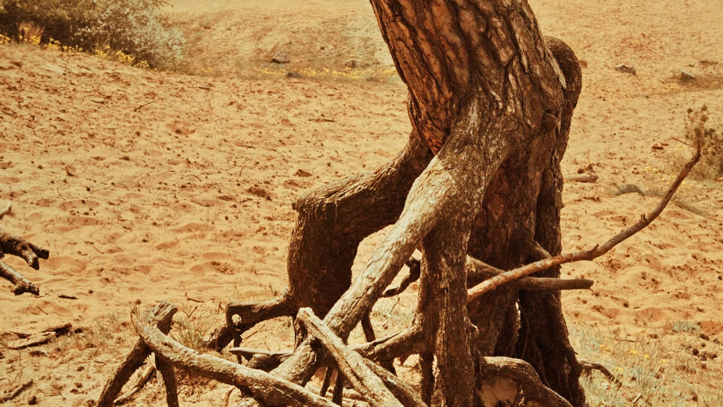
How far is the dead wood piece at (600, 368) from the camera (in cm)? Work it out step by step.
Endpoints: (578, 362), (614, 375)
Real size ~ 17.1 cm
Size in the image = sqrt((614 - 578)**2 + (375 - 362)**2) = 38 px
Focal length ~ 800 px
Distance from the camera = focal length * real size / size in the image = 800 * 17.1 / 38 = 360.0 cm
